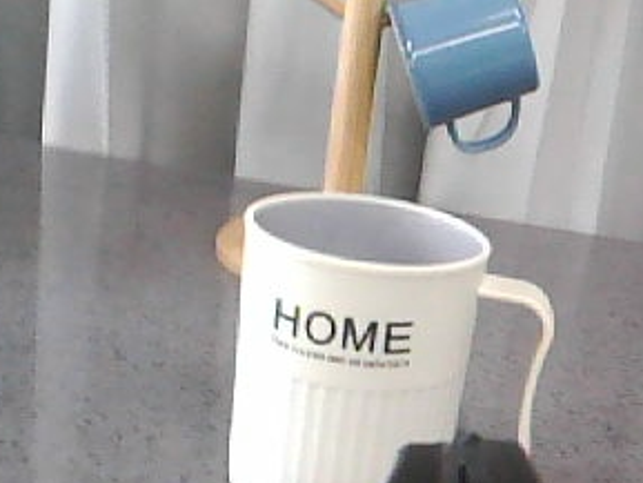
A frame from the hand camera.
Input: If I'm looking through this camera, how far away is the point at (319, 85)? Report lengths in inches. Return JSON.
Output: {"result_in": 30.9}
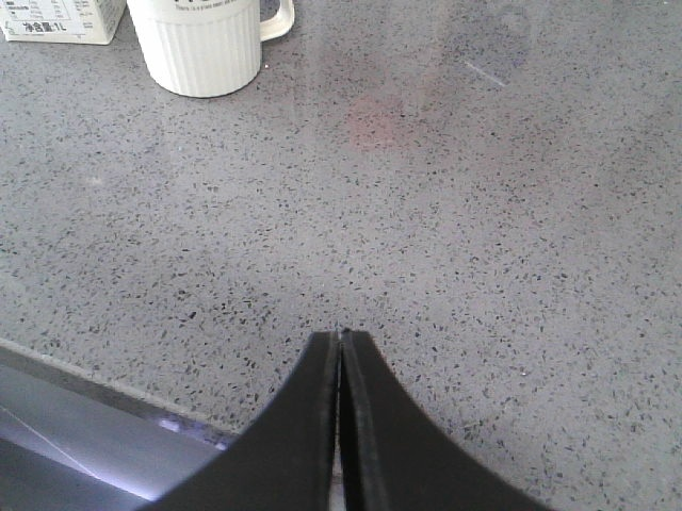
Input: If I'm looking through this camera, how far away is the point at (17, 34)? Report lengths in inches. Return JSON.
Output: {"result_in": 14.2}
